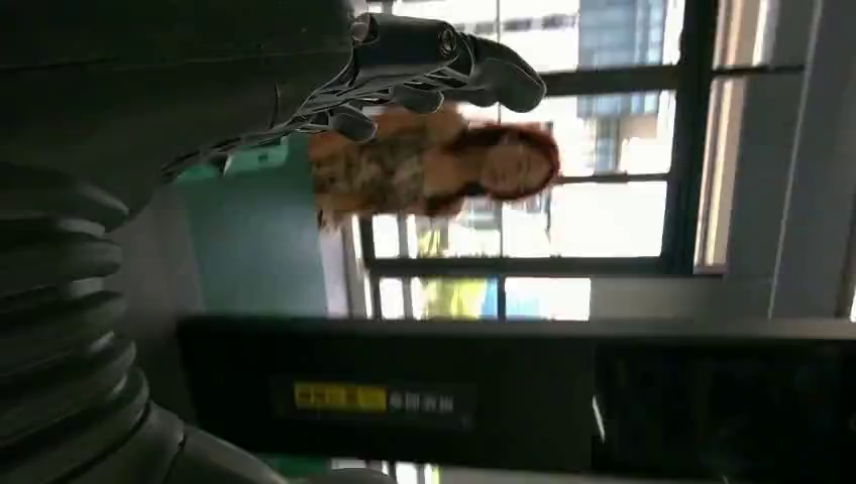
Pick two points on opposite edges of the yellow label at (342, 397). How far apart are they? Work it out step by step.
Physical span ~ 9.0 cm
Opposite edges: (293, 395), (386, 399)
Apparent span = sqrt((386 - 293)**2 + (399 - 395)**2) = 93 px
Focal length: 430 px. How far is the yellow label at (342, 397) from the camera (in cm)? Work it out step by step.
Distance from the camera = focal length * physical span / apparent span = 430 * 9.0 / 93 = 41.6 cm
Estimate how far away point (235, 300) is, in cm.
52.7
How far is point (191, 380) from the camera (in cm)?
42.5
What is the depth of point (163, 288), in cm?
40.8
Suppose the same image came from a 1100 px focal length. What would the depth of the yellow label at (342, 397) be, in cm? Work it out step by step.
Distance from the camera = focal length * physical span / apparent span = 1100 * 9.0 / 93 = 106.5 cm
